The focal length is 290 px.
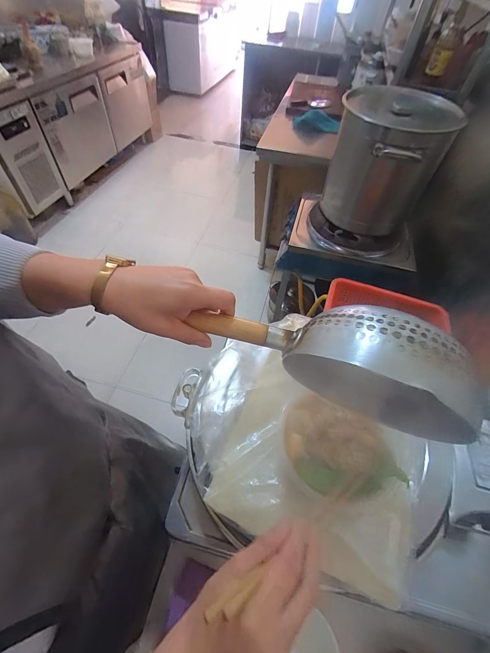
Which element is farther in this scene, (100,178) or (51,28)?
(100,178)

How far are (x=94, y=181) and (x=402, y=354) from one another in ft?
9.360

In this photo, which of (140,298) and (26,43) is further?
(26,43)

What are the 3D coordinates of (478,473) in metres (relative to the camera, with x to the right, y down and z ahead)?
(0.381, 0.240, 0.475)

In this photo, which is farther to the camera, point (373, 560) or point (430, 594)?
point (430, 594)

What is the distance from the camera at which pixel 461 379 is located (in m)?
0.216

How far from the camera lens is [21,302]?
0.977 feet

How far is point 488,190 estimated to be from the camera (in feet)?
2.662

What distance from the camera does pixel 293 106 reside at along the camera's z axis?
1574 mm

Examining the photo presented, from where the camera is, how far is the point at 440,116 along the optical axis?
86.7 centimetres

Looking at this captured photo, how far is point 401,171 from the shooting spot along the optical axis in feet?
2.789

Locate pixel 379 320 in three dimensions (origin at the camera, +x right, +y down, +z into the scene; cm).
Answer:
(11.2, -0.5, 24.1)

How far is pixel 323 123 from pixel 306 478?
1.592 meters

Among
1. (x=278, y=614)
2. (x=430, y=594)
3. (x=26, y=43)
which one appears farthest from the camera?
(x=26, y=43)

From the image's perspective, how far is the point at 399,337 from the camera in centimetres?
22.6

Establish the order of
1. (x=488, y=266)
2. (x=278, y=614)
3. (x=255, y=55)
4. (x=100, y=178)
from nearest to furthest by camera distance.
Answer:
(x=278, y=614) < (x=488, y=266) < (x=255, y=55) < (x=100, y=178)

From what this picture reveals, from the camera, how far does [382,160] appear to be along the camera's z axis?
2.713ft

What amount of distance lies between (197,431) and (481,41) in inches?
64.46

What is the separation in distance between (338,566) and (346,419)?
175 mm

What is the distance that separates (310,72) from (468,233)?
1871 mm

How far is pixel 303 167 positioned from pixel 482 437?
1.244 m

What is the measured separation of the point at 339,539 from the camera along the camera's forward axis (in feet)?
1.208

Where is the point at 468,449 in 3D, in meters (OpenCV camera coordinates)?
(0.378, 0.208, 0.493)
